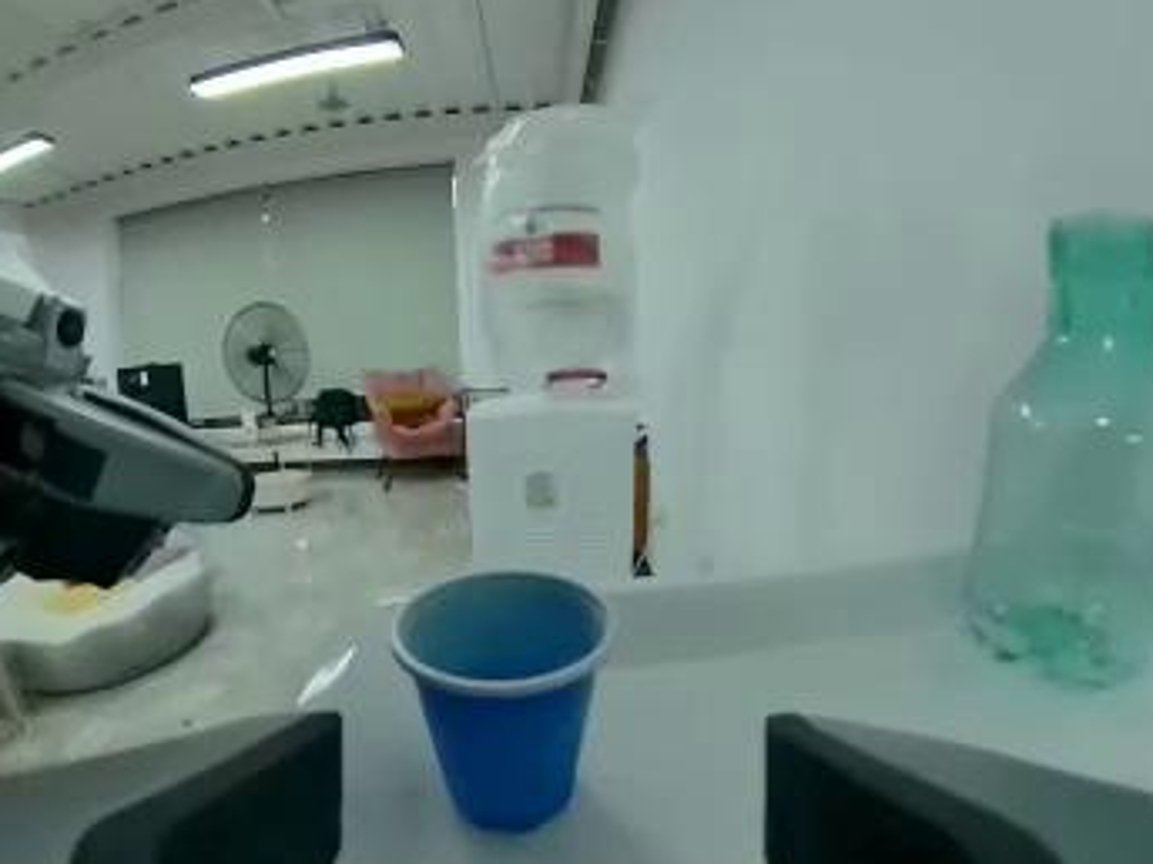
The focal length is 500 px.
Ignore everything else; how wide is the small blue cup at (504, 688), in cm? around 5.3 centimeters
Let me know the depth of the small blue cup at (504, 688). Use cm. around 13.5 centimeters
